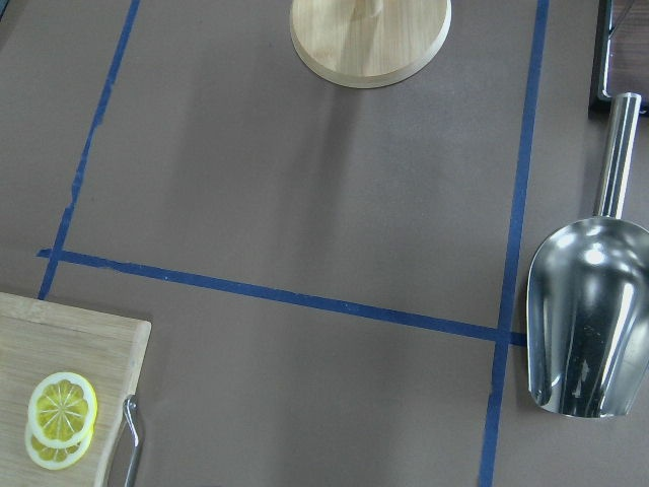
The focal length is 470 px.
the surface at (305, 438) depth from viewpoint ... 37.3 cm
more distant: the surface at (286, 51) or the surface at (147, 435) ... the surface at (286, 51)
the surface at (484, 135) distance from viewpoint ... 40.8 cm
